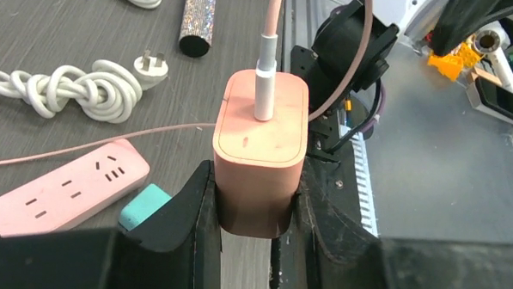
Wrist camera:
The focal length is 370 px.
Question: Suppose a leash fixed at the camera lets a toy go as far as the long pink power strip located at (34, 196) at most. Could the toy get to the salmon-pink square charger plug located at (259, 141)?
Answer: yes

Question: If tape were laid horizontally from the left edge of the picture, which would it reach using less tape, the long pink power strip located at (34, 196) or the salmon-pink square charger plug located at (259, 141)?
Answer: the long pink power strip

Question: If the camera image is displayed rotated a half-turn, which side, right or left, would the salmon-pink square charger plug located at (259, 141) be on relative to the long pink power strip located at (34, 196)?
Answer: left

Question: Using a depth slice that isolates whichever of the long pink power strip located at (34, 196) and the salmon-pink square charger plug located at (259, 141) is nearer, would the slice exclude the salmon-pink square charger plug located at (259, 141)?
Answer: no

